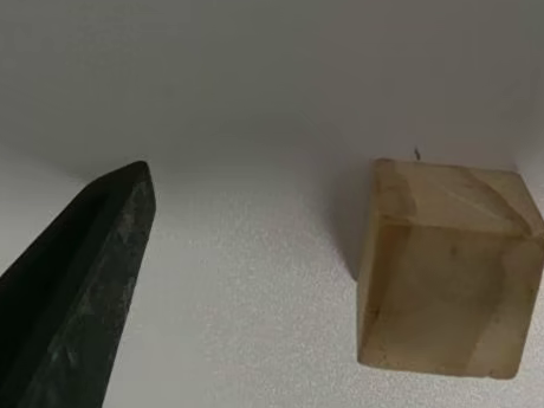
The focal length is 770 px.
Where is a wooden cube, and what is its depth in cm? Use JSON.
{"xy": [455, 244], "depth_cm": 10.8}
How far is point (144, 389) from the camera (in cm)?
14.9
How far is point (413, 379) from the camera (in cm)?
14.8
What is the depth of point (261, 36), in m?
0.121
